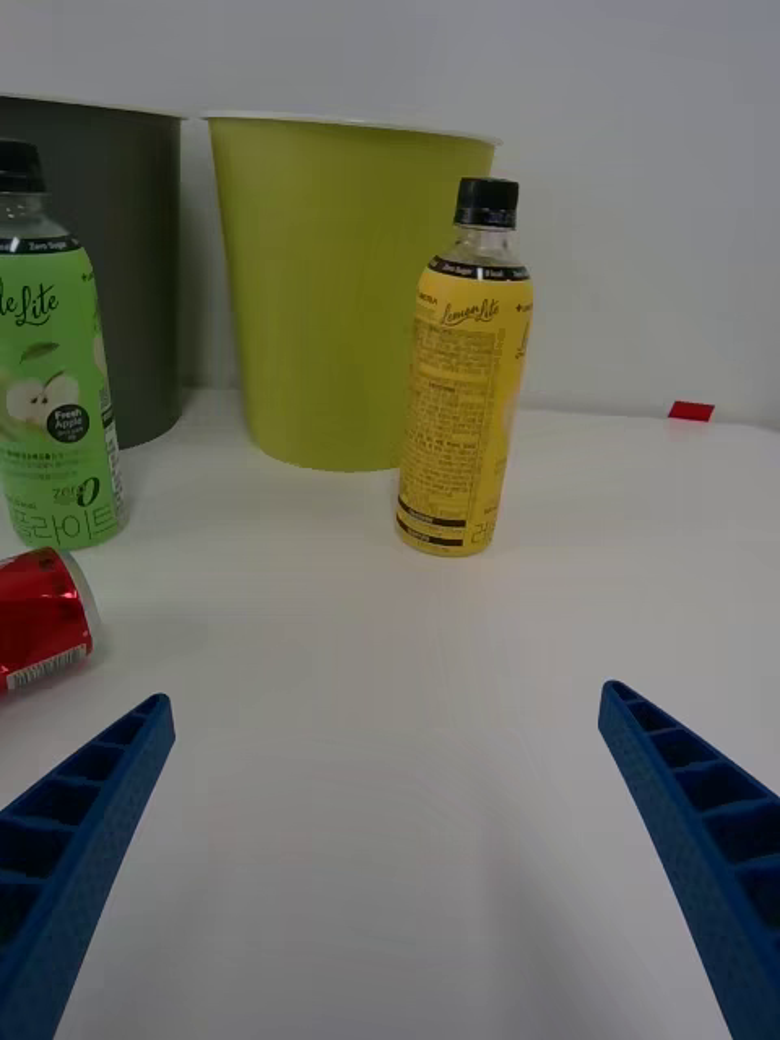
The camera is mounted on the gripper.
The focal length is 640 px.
1. How far should the jaws open to grab the yellow-orange bottle seen at <462, 372>? Reply in plain English.
About 6.1 centimetres.
2. Please determine how far apart the light green bin seen at <333, 283> and the green bottle seen at <51, 407> are. Reply in plain English.
Best guess: 18.7 centimetres.
3. What's the straight distance from the red can seen at <38, 619> over to the yellow-orange bottle seen at <462, 372>? Reply in plain English.
It comes to 22.8 centimetres.
4. What length does the yellow-orange bottle seen at <462, 372> have? Reply in plain English.
I'd guess 20.3 centimetres.
